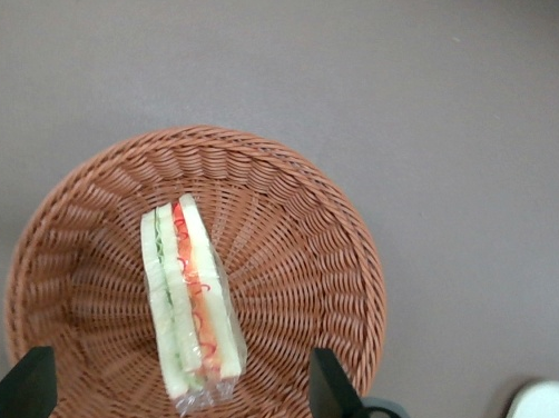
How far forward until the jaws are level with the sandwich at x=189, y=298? The fingertips would come level with the sandwich at x=189, y=298 after a forward move of 4.6 inches.
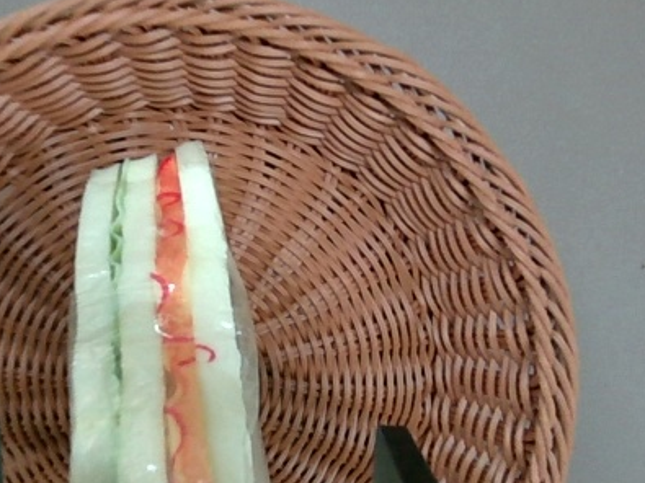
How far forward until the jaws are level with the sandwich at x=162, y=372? The fingertips would come level with the sandwich at x=162, y=372 after a forward move of 0.4 inches.
